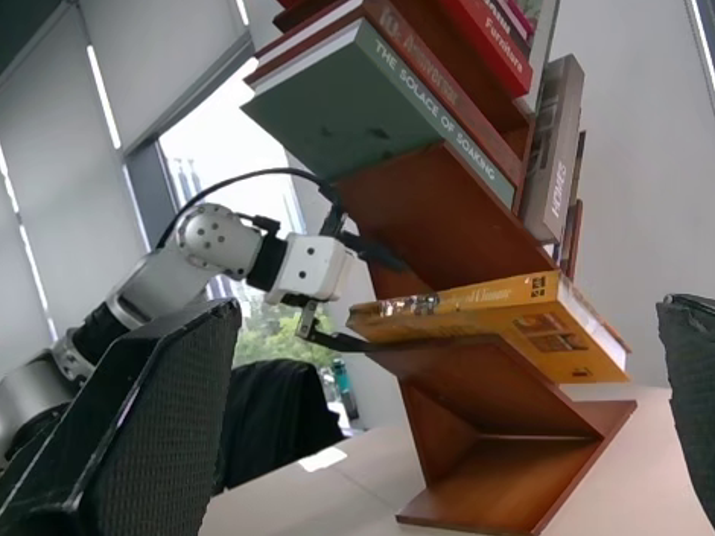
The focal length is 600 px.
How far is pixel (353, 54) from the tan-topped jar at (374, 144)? The camera can't see the tan-topped jar from here.
How much is the distance from the thick yellow-orange paperback book at (501, 315) to pixel (192, 414)? About 416mm, straight-line.
